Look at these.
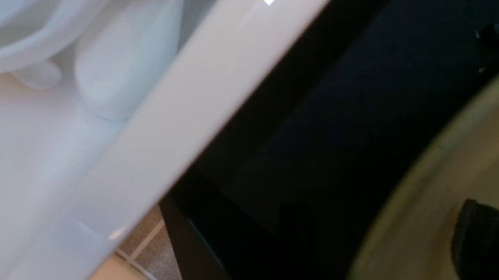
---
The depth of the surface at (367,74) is 14.2 centimetres.
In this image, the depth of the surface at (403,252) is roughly 11.3 centimetres.
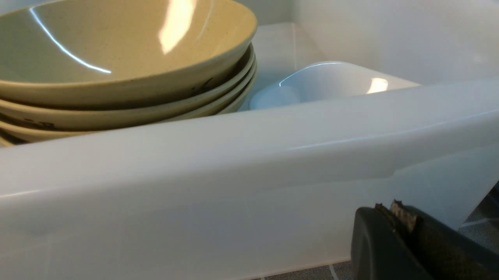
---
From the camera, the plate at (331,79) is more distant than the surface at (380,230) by 22.4 centimetres.
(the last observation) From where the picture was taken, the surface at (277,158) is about 12.9 centimetres away.
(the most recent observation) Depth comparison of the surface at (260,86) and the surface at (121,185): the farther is the surface at (260,86).
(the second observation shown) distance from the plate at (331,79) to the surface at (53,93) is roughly 22.3 centimetres
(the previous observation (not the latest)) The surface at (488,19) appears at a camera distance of 13.1 centimetres.
